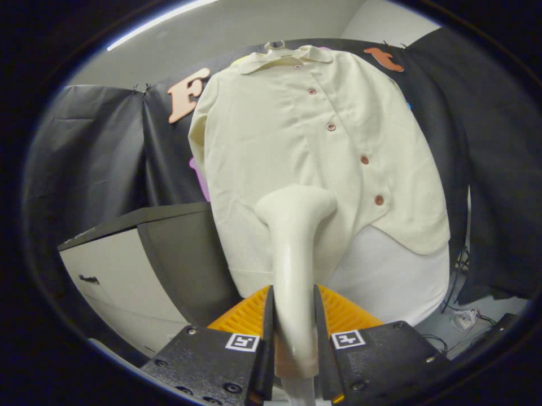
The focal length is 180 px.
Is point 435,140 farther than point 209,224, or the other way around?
point 435,140

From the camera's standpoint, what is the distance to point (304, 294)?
11.6 centimetres

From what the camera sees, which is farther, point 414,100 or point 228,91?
point 414,100

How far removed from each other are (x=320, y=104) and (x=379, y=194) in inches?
8.38

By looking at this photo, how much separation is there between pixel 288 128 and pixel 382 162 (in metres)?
0.172

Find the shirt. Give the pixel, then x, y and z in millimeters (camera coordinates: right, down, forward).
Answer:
(304, 152), at (51, -93, 282)

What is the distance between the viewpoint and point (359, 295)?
9.41 inches

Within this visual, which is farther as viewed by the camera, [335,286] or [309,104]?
[309,104]

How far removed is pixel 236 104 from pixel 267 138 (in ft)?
0.373

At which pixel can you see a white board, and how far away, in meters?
(399, 277), 0.229 meters

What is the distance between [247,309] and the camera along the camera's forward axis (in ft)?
0.335

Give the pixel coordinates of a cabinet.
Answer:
(117,270)

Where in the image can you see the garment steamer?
(292, 248)

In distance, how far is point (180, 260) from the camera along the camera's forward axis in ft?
0.666

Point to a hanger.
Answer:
(275, 44)

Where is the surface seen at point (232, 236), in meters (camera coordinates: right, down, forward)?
(-0.064, 0.062, 0.294)

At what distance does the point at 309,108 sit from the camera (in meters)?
0.284

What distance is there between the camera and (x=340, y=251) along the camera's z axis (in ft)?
0.854

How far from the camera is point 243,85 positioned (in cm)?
30.7

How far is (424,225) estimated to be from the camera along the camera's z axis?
0.742ft

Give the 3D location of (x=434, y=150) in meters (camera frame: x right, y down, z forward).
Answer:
(0.665, -0.270, 0.514)

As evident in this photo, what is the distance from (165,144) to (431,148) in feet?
3.819
